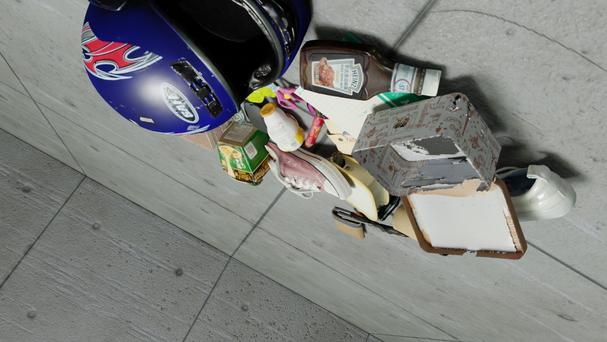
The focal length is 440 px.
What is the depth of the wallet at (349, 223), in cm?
121.6
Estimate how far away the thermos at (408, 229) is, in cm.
93.6
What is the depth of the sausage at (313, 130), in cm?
87.3
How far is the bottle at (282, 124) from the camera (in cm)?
87.2
